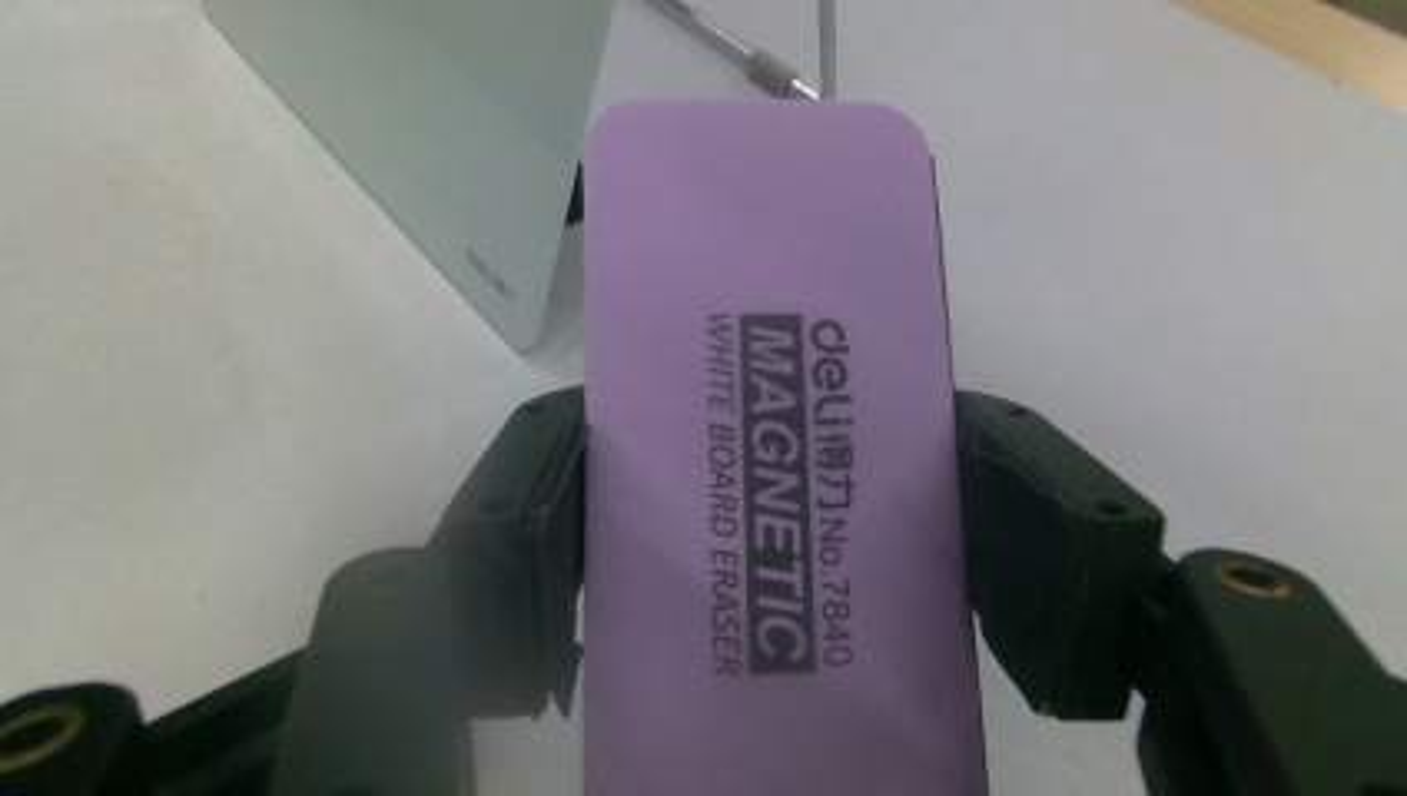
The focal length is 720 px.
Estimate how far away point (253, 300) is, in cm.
20.3
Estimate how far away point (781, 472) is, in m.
0.090
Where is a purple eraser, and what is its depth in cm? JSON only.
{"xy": [784, 671], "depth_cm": 8.6}
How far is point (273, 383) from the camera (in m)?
0.189
